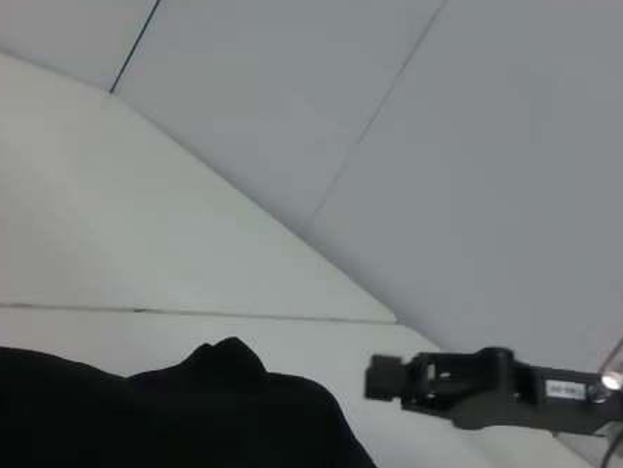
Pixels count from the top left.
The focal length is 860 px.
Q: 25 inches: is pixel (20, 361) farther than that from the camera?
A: No
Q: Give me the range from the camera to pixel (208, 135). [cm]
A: Somewhere near 112.5 centimetres.
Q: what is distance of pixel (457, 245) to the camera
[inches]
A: Close to 38.6 inches.
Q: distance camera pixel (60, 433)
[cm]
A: About 33.6 centimetres from the camera.
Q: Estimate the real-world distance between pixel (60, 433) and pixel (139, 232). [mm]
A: 415 millimetres
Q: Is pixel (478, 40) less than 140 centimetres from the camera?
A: Yes
